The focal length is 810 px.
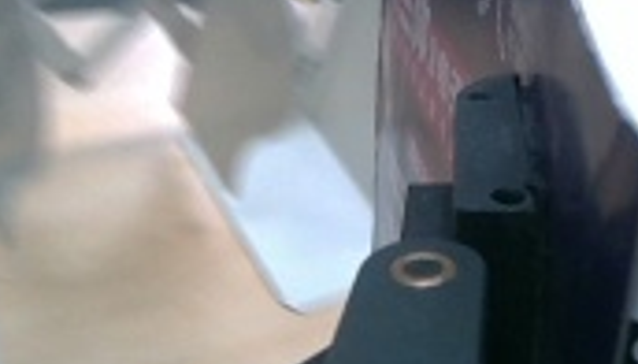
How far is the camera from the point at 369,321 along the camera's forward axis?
0.219ft

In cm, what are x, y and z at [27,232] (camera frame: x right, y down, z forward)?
(-13.8, 2.2, 42.8)

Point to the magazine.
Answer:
[576, 61]

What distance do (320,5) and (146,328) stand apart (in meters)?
0.202

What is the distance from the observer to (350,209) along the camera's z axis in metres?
0.497

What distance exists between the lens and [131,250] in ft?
1.432

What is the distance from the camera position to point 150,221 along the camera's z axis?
45.3 cm

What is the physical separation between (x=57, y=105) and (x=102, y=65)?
0.065 m

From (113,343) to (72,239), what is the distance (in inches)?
2.46

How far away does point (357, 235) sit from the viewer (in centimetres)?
48.4

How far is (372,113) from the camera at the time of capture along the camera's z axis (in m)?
0.483

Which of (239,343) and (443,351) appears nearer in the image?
(443,351)

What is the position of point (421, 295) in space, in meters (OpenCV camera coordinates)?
(0.009, 0.009, 0.069)

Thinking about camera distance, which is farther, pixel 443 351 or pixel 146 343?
pixel 146 343

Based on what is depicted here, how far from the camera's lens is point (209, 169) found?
48.8cm

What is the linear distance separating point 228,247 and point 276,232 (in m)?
0.028

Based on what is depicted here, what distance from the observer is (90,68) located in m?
0.438
